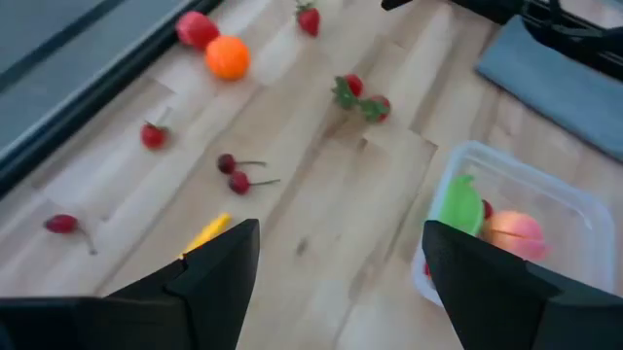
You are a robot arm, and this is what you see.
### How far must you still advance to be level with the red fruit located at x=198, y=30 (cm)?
It's 32 cm.

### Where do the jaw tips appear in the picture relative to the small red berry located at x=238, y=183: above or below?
In the picture, the jaw tips are below the small red berry located at x=238, y=183.

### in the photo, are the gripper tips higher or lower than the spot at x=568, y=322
The gripper tips are higher in the photo.

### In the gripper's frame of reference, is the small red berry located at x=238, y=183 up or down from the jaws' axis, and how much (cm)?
It's 6 cm down in the gripper's frame.

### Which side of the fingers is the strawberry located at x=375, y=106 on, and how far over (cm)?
It comes to 6 cm to the right.

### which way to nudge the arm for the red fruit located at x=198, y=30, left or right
Pretty sure it's left.

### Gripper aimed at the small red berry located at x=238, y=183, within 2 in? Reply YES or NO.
NO

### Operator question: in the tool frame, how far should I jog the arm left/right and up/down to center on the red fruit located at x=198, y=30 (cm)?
Move the gripper 15 cm to the left and 9 cm up.

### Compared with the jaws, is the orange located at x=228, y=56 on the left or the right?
That's left.

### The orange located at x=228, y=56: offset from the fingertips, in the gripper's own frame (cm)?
In the end effector's own frame, reaching the orange located at x=228, y=56 takes a move of 11 cm to the left, 6 cm up and 30 cm forward.

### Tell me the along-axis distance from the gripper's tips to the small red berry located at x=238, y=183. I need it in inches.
8 in along the approach axis.

